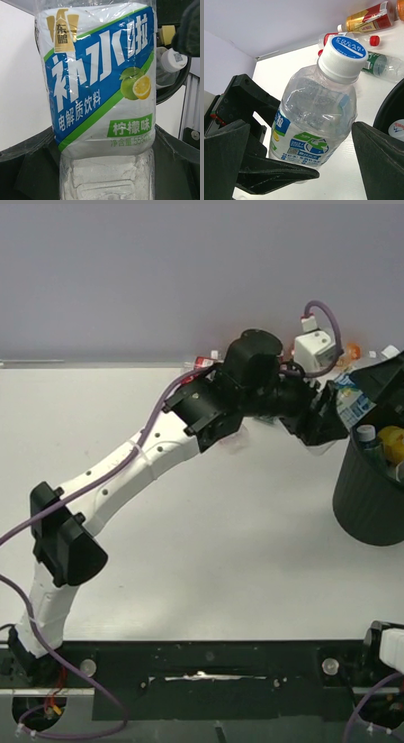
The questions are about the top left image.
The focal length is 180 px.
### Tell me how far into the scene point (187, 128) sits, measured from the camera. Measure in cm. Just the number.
53.1

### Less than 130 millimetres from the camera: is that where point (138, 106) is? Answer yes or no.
yes

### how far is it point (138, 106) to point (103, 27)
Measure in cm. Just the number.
3.8

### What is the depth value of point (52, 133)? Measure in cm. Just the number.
10.8

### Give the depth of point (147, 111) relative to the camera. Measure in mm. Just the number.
85

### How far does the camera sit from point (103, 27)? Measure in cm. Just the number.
7.7

